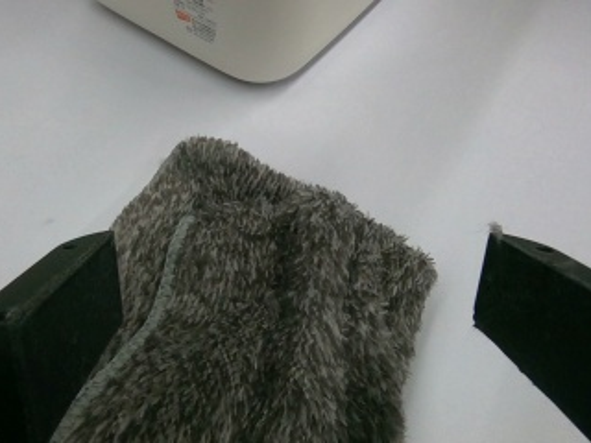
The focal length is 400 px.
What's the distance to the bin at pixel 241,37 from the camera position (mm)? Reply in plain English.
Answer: Estimated at 198 mm.
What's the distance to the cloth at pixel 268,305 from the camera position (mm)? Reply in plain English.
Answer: Estimated at 147 mm.
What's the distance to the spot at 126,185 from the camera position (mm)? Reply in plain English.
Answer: Estimated at 194 mm.
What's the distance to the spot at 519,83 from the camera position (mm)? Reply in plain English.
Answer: Estimated at 250 mm.
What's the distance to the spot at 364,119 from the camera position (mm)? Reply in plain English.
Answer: Estimated at 227 mm.
